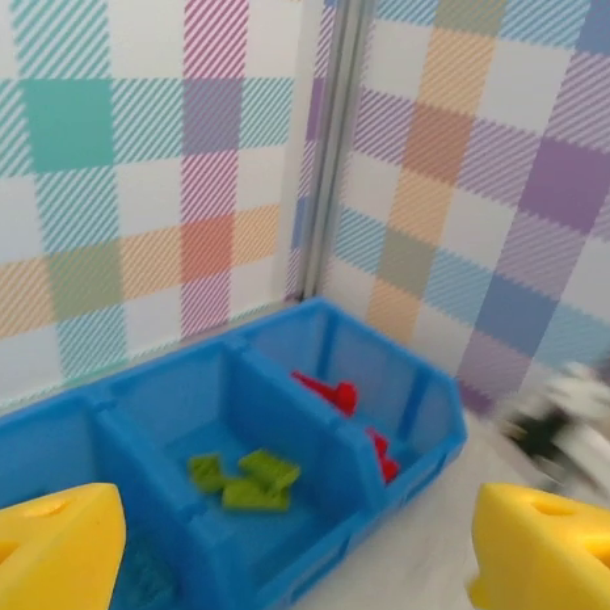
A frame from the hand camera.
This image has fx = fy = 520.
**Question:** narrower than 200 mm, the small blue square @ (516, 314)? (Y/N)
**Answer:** Y

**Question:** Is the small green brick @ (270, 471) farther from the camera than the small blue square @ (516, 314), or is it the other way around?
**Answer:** the small blue square

